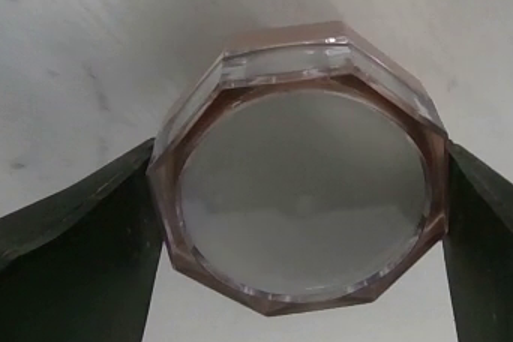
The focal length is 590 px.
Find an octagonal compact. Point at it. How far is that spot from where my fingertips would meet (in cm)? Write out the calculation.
Where the fingertips would meet: pixel (305, 154), depth ≈ 14.9 cm
Octagonal compact: pixel (297, 173), depth ≈ 12.4 cm
Forward = object depth − fingertip depth = 12.4 − 14.9 = -2.5 cm
Right of the fingertips ≈ -0.1 cm
Down from the fingertips ≈ 0.1 cm
Total distance = √(forward² + right² + down²) = √((-2.5)² + (-0.1)² + 0.1²) = 2.5 cm
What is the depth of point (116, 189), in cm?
10.6
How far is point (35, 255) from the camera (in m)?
0.077
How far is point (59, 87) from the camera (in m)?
0.178
